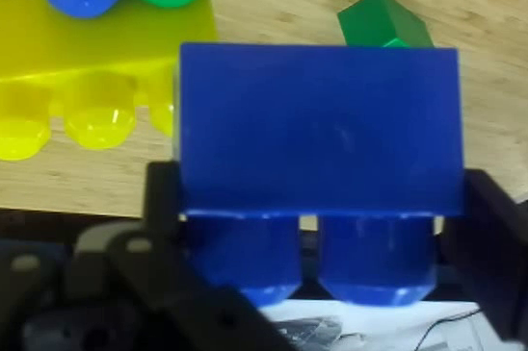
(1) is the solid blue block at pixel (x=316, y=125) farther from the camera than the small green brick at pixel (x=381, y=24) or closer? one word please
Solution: closer
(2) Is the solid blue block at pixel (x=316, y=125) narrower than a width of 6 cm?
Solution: yep
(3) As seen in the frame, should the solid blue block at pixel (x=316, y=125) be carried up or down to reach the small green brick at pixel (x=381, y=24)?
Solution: up
